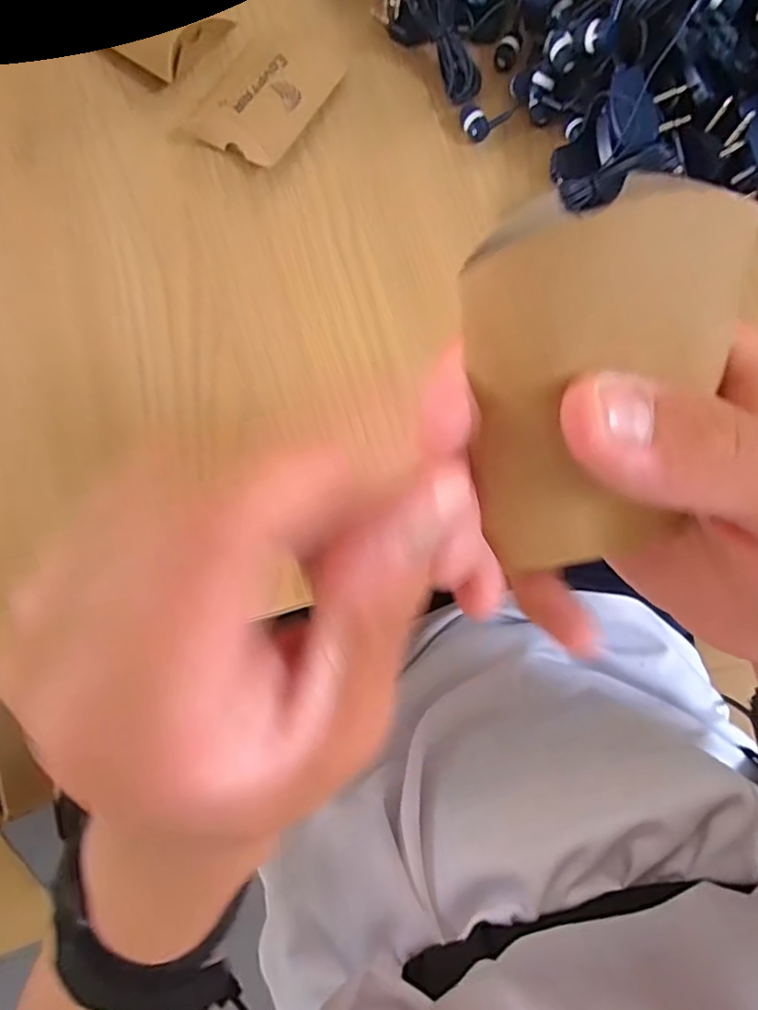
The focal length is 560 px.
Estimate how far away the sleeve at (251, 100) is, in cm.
30.7
